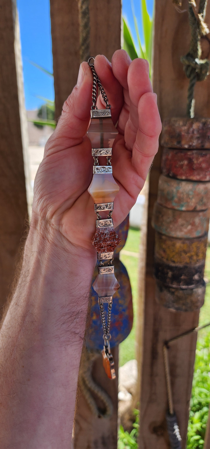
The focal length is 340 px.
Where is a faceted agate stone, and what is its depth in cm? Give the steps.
Location: (102, 132)
Edges: (101, 147), (102, 117)
Span in the image = √((102 - 101)² + (147 - 117)²) = 30 px
True span ≈ 2.6 cm
Depth = focal length × true span / span in the image = 340 × 2.6 / 30 = 29.5 cm
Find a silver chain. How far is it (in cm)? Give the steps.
Location: (95, 86)
Edges: (90, 57), (106, 108)
Span in the image = √((106 - 90)² + (108 - 57)²) = 53 px
True span ≈ 4.6 cm
Depth = focal length × true span / span in the image = 340 × 4.6 / 53 = 29.5 cm
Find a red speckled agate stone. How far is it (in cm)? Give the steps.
Location: (105, 239)
Edges: (93, 246), (116, 233)
Span in the image = √((116 - 93)² + (246 - 233)²) = 26 px
True span ≈ 2.4 cm
Depth = focal length × true span / span in the image = 340 × 2.4 / 26 = 31.4 cm
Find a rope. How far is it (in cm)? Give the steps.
Location: (93, 386)
Edges: (85, 349), (103, 417)
Span in the image = √((103 - 85)² + (417 - 349)²) = 70 px
True span ≈ 10.1 cm
Depth = focal length × true span / span in the image = 340 × 10.1 / 70 = 49.1 cm
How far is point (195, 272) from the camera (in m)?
0.415
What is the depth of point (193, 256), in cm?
40.8
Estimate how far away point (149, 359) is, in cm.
53.0
